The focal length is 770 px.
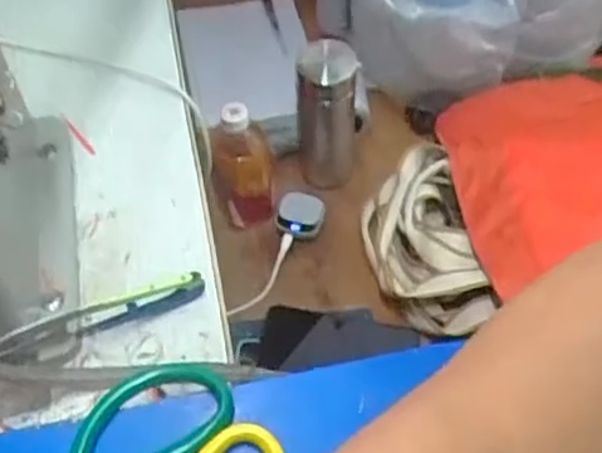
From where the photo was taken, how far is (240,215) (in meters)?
0.952

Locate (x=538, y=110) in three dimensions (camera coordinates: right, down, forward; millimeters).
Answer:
(318, -156, 1028)

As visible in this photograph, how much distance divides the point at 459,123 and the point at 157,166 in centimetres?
59.4

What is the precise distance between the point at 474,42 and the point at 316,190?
28.7cm

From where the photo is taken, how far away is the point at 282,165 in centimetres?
96.2

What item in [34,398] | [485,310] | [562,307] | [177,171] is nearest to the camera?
[562,307]

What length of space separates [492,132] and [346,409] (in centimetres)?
67.3

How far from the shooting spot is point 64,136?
527mm

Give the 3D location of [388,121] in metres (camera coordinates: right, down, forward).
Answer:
(0.118, -0.141, 1.032)

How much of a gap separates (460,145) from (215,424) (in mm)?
684

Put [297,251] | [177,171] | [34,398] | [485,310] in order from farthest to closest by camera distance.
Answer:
1. [297,251]
2. [485,310]
3. [177,171]
4. [34,398]

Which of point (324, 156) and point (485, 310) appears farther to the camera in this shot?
point (324, 156)

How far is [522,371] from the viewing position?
28.8cm

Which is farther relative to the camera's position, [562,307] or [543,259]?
[543,259]

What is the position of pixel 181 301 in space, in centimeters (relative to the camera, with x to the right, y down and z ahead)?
(-7.2, 4.5, 46.6)

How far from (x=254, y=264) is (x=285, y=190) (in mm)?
102

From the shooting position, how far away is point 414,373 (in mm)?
424

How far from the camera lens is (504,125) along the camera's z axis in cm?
100.9

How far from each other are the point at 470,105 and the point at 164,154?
0.618 m

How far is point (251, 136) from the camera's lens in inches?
34.80

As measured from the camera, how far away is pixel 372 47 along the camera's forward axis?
1066 millimetres

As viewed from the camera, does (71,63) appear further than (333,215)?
No

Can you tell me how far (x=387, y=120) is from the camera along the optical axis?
3.372 feet
